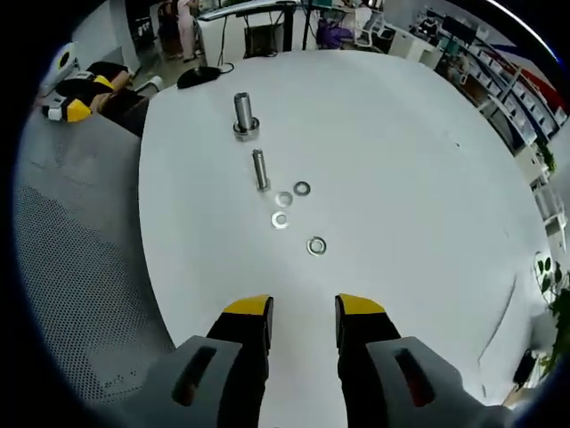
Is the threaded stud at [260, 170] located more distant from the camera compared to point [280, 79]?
nope

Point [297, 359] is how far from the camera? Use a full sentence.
In this image, the depth of point [297, 359] is roughly 14 cm.

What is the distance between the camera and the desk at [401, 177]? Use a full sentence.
The estimated depth of the desk at [401, 177] from the camera is 23 cm.

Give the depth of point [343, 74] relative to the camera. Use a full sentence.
Looking through the camera, point [343, 74] is about 35 cm away.

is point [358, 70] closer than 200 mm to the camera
nope

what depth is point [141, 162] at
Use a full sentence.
Relative to the camera, point [141, 162] sits at a depth of 22 cm.

